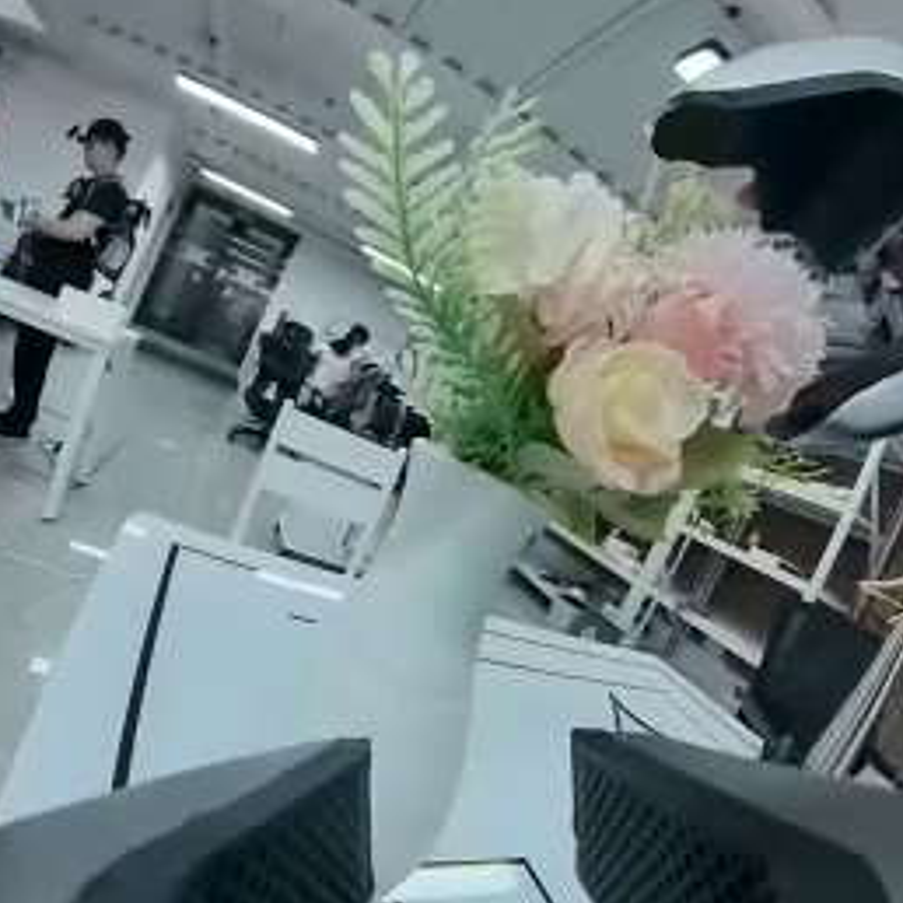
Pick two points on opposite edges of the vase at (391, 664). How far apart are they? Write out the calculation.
Physical size ~ 5.9 cm
Edges: (328, 644), (471, 690)
Size in the image = sqrt((471 - 328)**2 + (690 - 644)**2) = 150 px
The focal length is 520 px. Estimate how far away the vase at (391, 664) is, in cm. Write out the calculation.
Depth = focal length * physical size / size in the image = 520 * 5.9 / 150 = 20.5 cm
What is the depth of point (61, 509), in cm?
187.9
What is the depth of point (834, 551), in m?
2.18
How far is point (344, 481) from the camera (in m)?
1.43
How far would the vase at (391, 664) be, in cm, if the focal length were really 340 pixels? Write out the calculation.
Depth = focal length * physical size / size in the image = 340 * 5.9 / 150 = 13.4 cm
